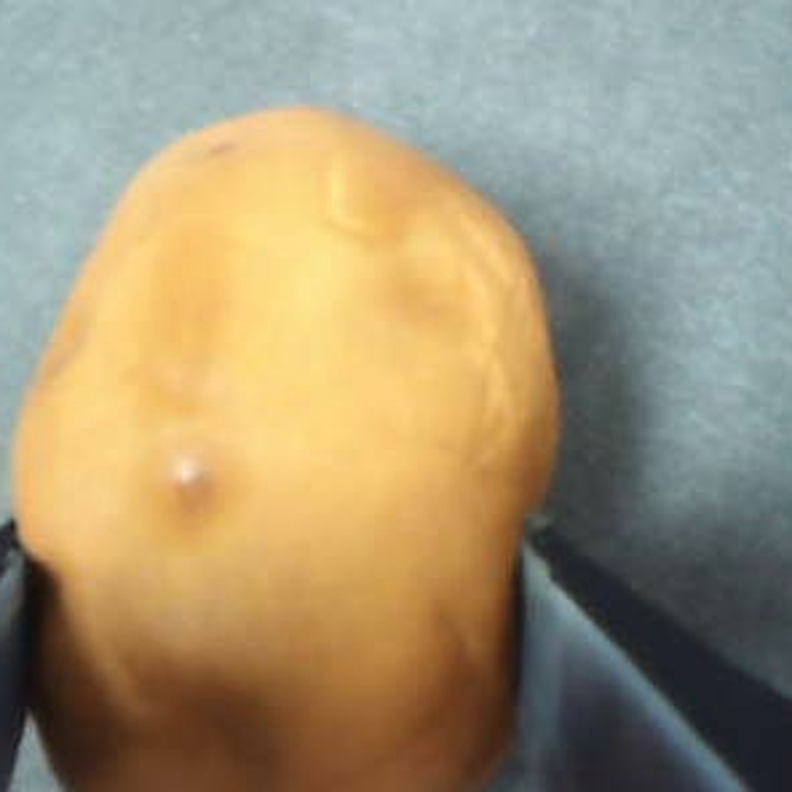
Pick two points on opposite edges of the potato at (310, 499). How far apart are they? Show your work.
True size ≈ 5.1 cm
Opposite edges: (15, 454), (520, 532)
Size in the image = √((520 − 15)² + (532 − 454)²) = 511 px
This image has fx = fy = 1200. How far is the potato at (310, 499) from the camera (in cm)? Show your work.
Distance from the camera = focal length × true size / size in the image = 1200 × 5.1 / 511 = 12.0 cm
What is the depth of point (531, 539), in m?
0.13
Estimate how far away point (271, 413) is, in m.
0.11
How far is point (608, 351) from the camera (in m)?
0.18
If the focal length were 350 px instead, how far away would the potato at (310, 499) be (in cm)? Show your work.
Distance from the camera = focal length × true size / size in the image = 350 × 5.1 / 511 = 3.5 cm
